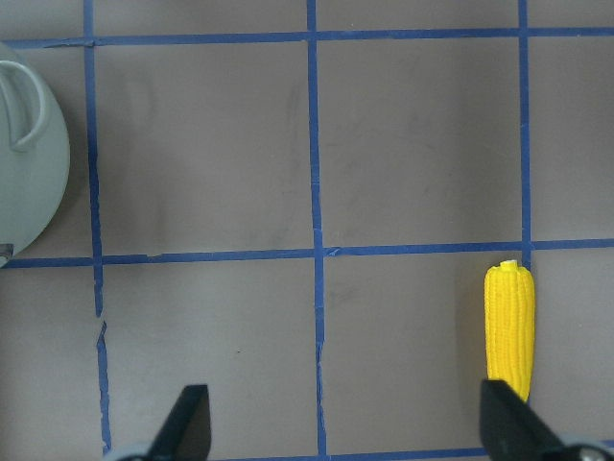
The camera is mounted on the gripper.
Fingertips to the corn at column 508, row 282, what's the distance? Tell me briefly.

36.1cm in a straight line.

